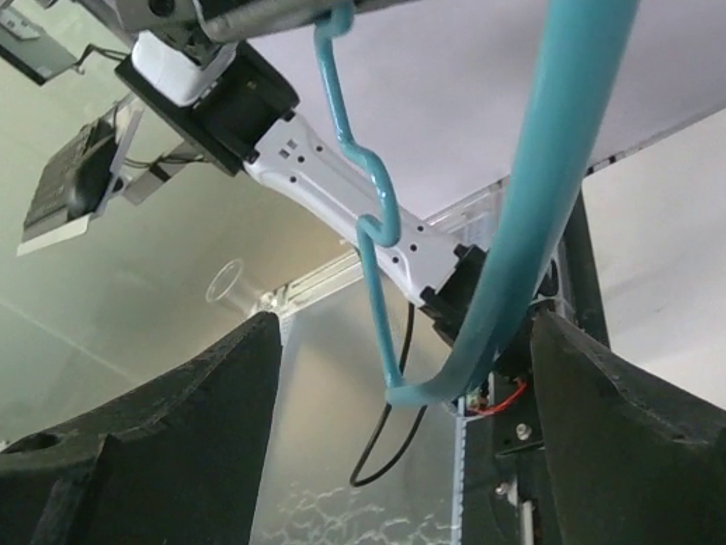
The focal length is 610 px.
how far away is the spot at column 9, row 347 from the camera in this shot
161.2 centimetres

How far away from the viewer does the spot at column 483, row 204 sit?
81.7 centimetres

Does the spot at column 450, row 450 or the spot at column 308, row 315 sit farther from the camera?
the spot at column 308, row 315

What's the camera's distance to the spot at column 58, row 288?
146.4 centimetres

Work out which of the spot at column 669, row 535 and the spot at column 558, row 309 is closer to the camera.
the spot at column 669, row 535

